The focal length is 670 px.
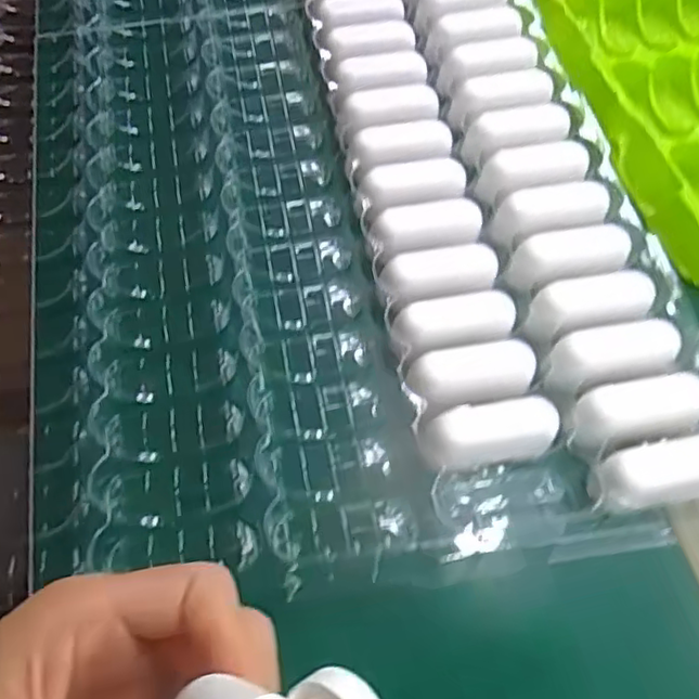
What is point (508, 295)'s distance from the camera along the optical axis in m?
0.357

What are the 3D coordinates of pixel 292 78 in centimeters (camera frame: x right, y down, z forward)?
(-4.0, -18.1, 43.7)

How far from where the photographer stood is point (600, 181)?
391 millimetres

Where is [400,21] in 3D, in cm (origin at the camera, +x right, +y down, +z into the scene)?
(3.1, -21.6, 43.6)

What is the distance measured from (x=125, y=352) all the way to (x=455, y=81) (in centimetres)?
26.2

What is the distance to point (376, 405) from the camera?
344 millimetres

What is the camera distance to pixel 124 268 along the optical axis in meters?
0.363

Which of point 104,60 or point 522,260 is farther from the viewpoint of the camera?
point 104,60

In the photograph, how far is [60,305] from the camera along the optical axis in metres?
0.345

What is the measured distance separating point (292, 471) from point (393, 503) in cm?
5.0

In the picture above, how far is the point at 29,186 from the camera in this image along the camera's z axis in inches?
15.02

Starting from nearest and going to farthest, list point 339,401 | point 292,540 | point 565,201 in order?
point 292,540
point 339,401
point 565,201

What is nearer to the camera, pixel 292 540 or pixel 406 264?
pixel 292 540

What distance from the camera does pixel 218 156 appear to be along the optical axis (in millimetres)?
384

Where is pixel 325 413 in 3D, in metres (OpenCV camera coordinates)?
(-0.014, 0.032, 0.339)

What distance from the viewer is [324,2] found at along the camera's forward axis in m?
0.438

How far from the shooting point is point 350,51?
0.423m

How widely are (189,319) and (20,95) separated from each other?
209 millimetres

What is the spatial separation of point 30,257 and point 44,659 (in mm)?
246

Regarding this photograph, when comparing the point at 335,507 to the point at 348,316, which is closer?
the point at 335,507

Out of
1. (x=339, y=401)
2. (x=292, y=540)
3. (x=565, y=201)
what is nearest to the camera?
(x=292, y=540)

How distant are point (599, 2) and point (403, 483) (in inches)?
14.56
